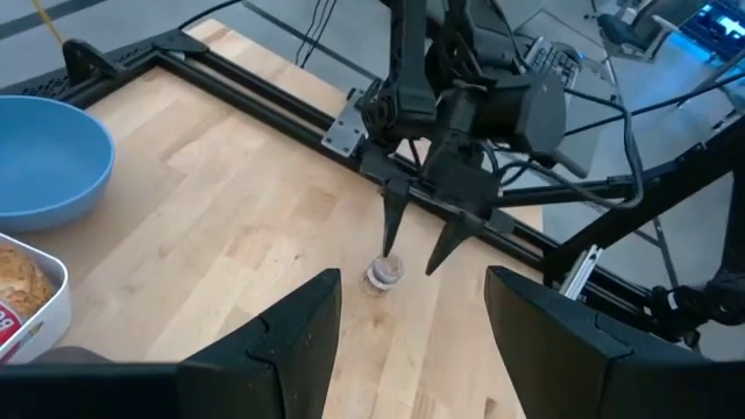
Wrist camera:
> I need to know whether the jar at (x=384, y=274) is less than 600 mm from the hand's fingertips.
Yes.
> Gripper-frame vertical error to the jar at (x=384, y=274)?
Down 173 mm.
